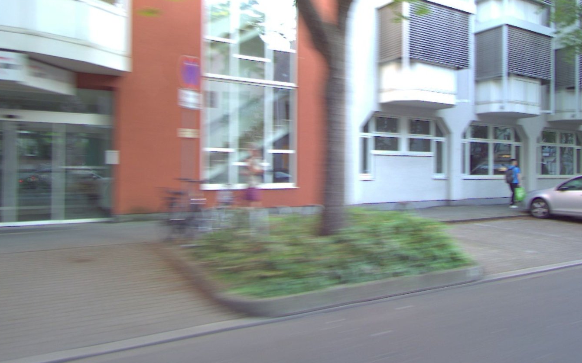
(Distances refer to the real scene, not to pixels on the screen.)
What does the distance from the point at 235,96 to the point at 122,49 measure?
174 inches

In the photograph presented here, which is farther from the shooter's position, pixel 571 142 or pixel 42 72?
pixel 571 142

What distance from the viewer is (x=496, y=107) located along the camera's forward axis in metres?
15.1

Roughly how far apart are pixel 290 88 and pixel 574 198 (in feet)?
28.9

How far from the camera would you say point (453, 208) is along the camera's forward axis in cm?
1364

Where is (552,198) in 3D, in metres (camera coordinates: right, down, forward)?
(7.93, 0.50, 12.76)

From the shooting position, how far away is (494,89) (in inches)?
596

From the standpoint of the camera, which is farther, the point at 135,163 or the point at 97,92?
the point at 97,92

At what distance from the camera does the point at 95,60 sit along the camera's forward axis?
28.9 feet

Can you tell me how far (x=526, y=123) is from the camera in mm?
17469

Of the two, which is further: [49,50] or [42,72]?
[42,72]

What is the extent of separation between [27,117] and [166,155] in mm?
3040

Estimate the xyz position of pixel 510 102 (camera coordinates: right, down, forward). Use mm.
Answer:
(7890, -2741, 15043)

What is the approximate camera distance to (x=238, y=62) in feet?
43.7

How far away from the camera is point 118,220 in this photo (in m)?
9.98

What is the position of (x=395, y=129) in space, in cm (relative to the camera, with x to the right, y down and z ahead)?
(356, -173, 1446)

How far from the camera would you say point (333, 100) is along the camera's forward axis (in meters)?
5.69

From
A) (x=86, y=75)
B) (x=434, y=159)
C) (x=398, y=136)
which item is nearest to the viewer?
(x=86, y=75)

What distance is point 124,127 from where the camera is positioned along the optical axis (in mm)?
10097

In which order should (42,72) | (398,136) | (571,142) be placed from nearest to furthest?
(42,72), (398,136), (571,142)

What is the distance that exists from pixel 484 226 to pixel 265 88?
6.76 m

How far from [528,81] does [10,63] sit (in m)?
16.0

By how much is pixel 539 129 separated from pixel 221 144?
1745 centimetres
